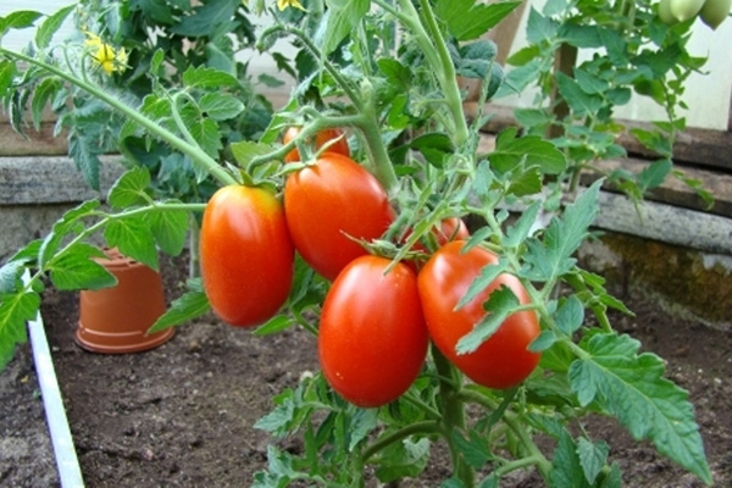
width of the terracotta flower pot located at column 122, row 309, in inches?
4 in

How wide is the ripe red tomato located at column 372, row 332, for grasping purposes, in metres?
0.05 m

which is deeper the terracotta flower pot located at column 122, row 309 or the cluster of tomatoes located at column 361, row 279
the terracotta flower pot

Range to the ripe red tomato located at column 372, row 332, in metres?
0.67 m

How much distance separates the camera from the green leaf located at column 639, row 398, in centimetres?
60 cm

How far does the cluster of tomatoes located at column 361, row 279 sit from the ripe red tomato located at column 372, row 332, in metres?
0.03 m

